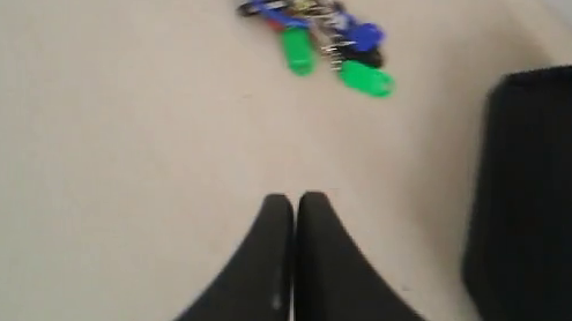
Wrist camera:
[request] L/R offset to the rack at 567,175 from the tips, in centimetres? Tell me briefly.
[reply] Close to 22.0 centimeters to the right.
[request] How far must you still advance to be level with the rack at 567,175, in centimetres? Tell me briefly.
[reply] Estimated 30.5 centimeters.
